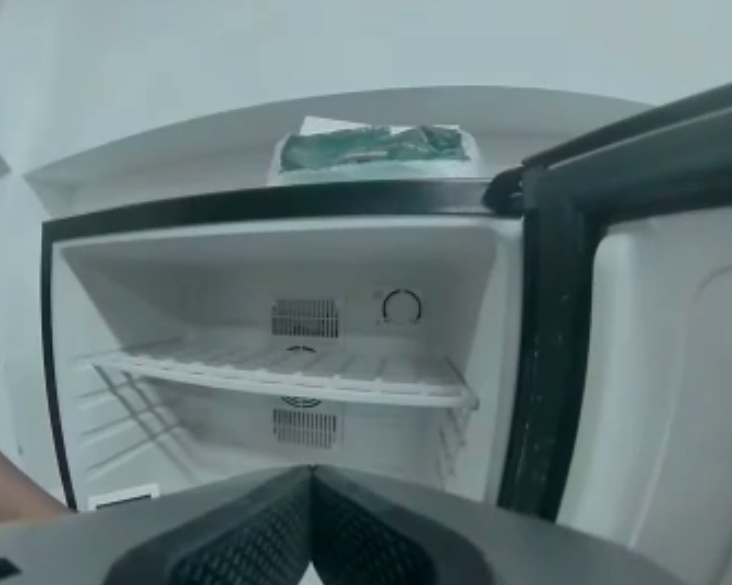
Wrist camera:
Q1. In this picture, how far from the camera is the small white fridge located at x=279, y=316?
[A] 420mm
[B] 713mm
A1. A

Q2. For the spot at x=53, y=191 and the spot at x=95, y=362, how much farther from the camera is the first?
[A] 786mm
[B] 1547mm
[C] 399mm
[D] 3044mm
A2. C

Q3. From the camera, how far is the spot at x=507, y=253?
[A] 185mm
[B] 332mm
A3. A

Q4. Give me the range from the camera to the spot at x=573, y=402.
[A] 118mm
[B] 200mm
A4. A

